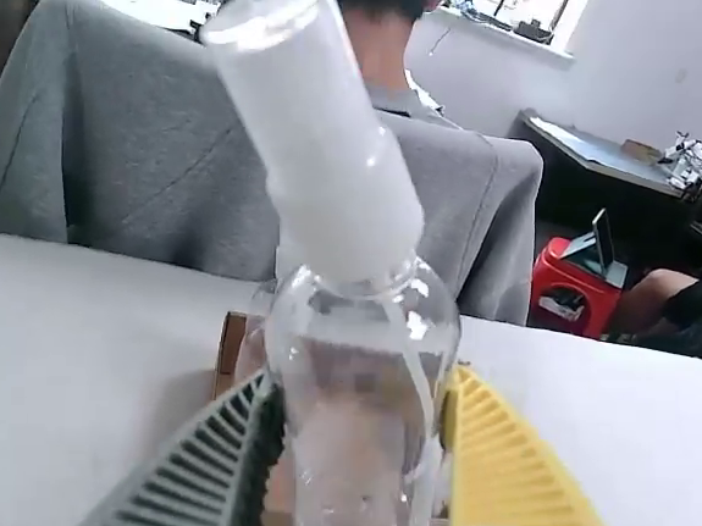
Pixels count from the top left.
The distance of pixel [590, 328] from the bottle near [365, 324] is about 64.1 inches.
Along the camera's viewing axis, the bottle near [365, 324] is 3.8 inches out.
From the viewpoint of this photo, pixel [695, 245] is 70.9 inches away.
Pixel [75, 23] has a depth from the camera of 16.5 inches.
A string stretched from pixel [327, 137] to pixel [492, 253] would measure 20.2 inches.
From where the picture was taken, pixel [590, 328] is about 61.8 inches away.
The distance from the camera to pixel [492, 32] minus the distance to pixel [258, 31] comes out to 84.6 inches.
Depth-wise, pixel [492, 253] exceeds pixel [327, 137] by 19.3 inches.
